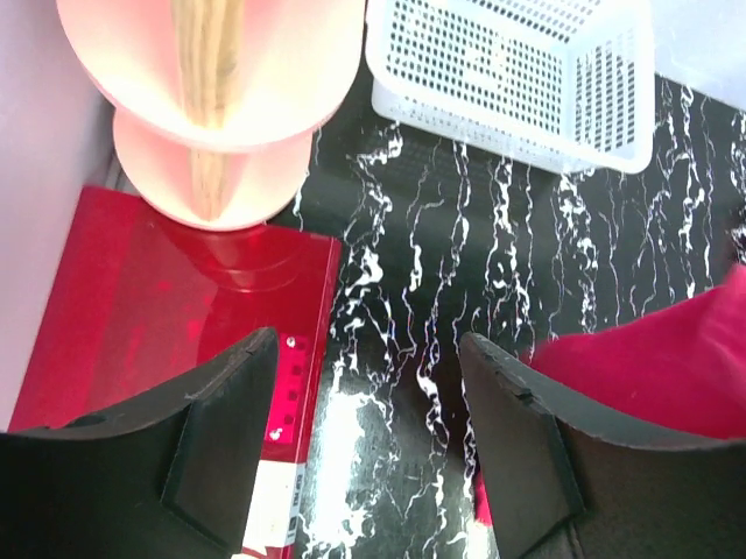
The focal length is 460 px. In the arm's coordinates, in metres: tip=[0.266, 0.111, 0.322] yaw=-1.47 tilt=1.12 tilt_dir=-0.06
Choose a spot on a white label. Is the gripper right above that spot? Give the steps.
White label: pixel (278, 486)
Where the gripper would land: (268, 371)
Gap right in the picture ≈ 0.013 m
Gap up in the picture ≈ -0.103 m
Picture right, in the arm's axes = (cos(yaw), sin(yaw)) = (cos(-1.47), sin(-1.47)) = (0.101, -0.995)
Picture up, in the arm's axes = (-sin(yaw), cos(yaw)) = (0.995, 0.101)
Move = gap right × picture right + gap up × picture up = 0.013 × (0.101, -0.995) + (-0.103) × (0.995, 0.101) = (-0.101, -0.023) m
Target = tip + move = (0.266, 0.111) + (-0.101, -0.023) = (0.165, 0.088) m
Length of the move = √((-0.101)² + (-0.023)²) = 0.104 m
Lined up (within 0.02 m)? 0.104 ≥ 0.02, so no
